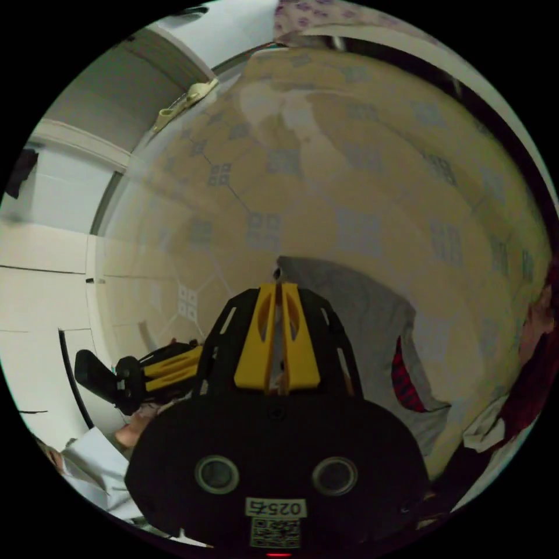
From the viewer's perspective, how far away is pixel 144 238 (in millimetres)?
458

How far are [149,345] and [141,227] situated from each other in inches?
17.35

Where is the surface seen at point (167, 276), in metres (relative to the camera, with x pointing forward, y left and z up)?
(0.382, 0.304, 0.019)

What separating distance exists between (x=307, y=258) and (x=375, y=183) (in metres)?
0.170

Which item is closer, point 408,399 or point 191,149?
point 408,399

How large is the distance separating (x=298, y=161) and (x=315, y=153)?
0.037m

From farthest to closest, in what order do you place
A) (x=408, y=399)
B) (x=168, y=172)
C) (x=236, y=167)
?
(x=168, y=172) > (x=236, y=167) > (x=408, y=399)

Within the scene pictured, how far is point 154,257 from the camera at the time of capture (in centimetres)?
41.7

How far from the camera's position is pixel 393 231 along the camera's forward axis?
201 mm

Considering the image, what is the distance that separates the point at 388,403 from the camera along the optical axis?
0.186 meters

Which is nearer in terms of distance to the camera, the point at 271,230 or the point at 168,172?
the point at 271,230

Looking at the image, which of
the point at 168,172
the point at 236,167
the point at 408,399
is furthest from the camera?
the point at 168,172

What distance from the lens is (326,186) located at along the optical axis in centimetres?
24.0

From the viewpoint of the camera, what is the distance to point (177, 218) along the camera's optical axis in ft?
1.248

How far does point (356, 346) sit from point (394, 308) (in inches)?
3.02

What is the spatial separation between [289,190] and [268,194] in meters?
0.042

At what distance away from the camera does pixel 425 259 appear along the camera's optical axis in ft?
0.595

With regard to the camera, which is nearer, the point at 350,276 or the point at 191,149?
the point at 350,276

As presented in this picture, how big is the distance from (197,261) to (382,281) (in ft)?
1.162

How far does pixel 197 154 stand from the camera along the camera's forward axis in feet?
1.235

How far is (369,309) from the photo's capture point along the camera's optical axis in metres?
0.208

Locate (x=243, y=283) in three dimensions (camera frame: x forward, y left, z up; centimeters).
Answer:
(28.7, 6.7, 0.1)

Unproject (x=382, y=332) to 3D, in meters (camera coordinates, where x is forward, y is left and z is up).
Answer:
(0.200, -0.142, -0.068)
